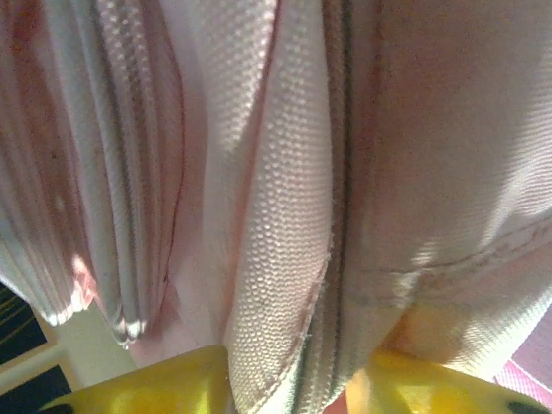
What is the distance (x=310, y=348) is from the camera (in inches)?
2.94

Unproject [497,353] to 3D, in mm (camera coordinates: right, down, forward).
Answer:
(45, 30, 77)

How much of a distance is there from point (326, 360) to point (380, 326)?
0.042 feet

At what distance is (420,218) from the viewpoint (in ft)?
0.217

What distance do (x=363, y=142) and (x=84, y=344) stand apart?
30.00 inches

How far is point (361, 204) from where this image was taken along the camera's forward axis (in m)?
0.069

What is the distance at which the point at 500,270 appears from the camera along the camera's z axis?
0.072 meters

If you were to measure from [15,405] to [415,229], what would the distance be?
76.8 cm

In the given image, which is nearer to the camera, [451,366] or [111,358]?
[451,366]

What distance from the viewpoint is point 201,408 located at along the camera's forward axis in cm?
6.4

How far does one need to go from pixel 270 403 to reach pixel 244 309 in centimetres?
2.2

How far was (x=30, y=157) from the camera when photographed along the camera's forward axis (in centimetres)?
8.5

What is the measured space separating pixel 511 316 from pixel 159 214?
0.248ft

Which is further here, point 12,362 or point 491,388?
point 12,362

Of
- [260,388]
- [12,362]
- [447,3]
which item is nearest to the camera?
[447,3]

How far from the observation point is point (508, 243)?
7.1 centimetres

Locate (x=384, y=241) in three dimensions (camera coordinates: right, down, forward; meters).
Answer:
(0.019, 0.006, 0.069)

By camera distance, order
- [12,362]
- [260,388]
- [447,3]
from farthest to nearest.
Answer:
[12,362] > [260,388] > [447,3]

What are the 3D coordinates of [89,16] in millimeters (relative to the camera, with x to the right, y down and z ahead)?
(-31, -32, 66)

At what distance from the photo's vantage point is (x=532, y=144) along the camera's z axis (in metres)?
0.061

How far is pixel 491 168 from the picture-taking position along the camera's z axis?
62 mm

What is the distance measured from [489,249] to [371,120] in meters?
0.033
